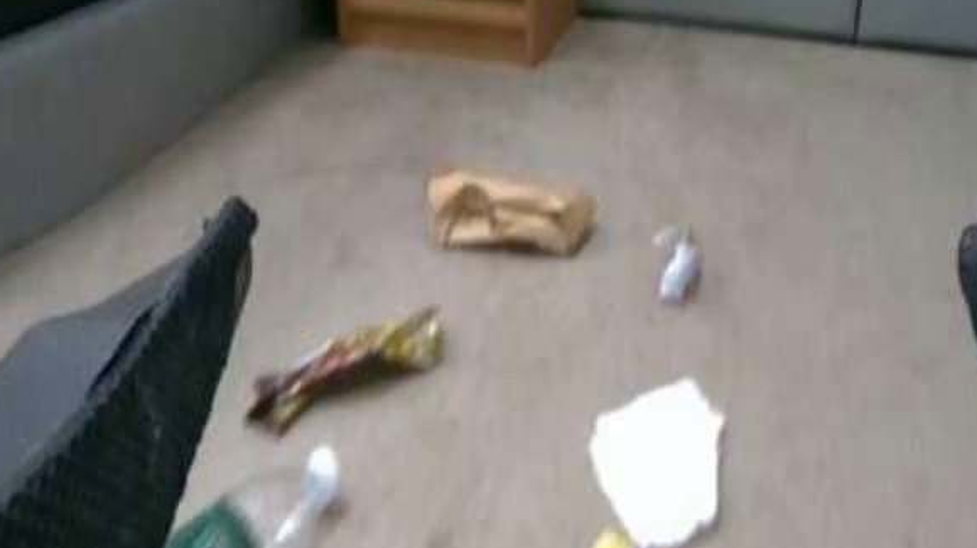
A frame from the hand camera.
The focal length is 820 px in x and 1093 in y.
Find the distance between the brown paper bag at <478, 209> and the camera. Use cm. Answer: 95 cm
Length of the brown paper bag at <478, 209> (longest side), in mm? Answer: 191 mm
